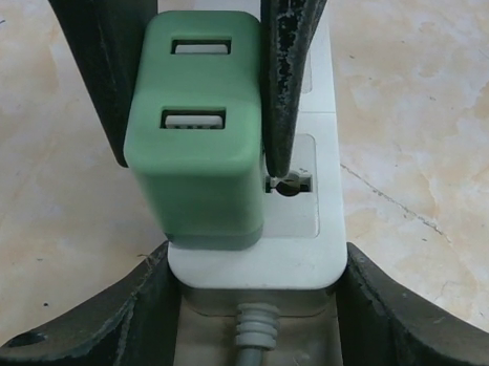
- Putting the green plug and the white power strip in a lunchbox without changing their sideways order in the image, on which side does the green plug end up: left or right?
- Left
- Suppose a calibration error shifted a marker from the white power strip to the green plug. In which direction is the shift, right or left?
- Left
